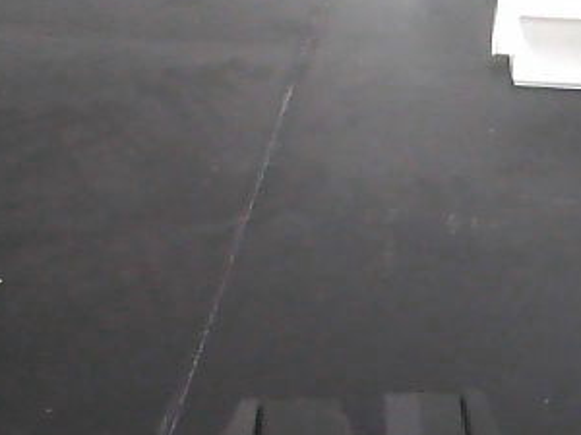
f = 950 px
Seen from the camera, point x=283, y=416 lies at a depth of 0.109 meters.
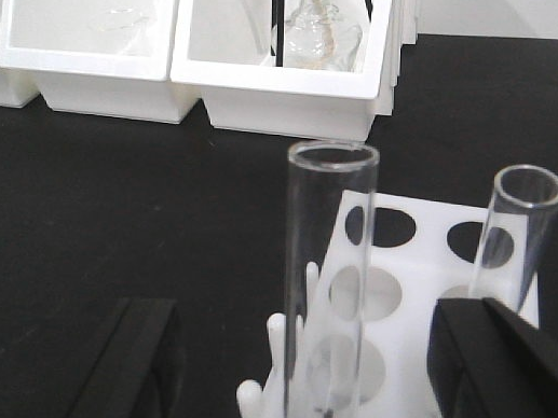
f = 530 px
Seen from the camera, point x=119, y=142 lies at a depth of 0.441 meters.
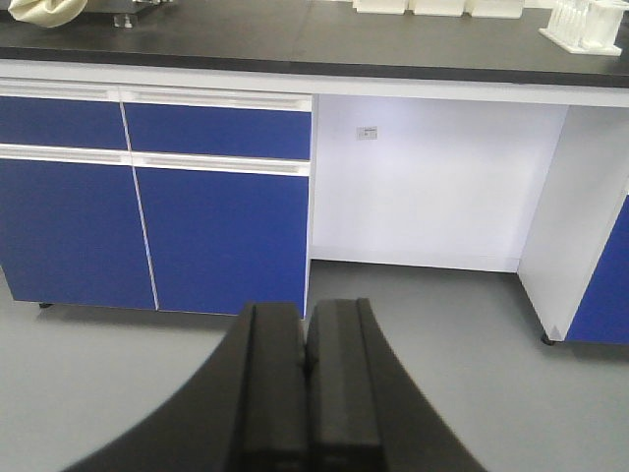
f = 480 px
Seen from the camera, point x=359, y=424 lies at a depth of 0.074 meters.
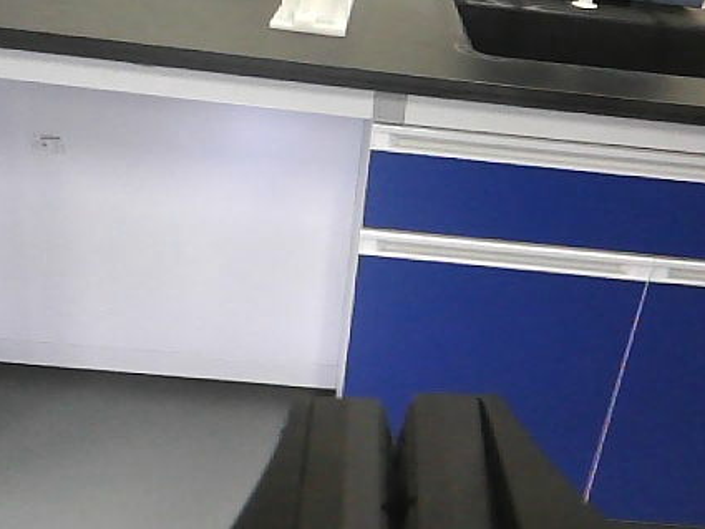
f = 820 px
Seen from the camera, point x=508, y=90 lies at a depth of 0.957 meters.
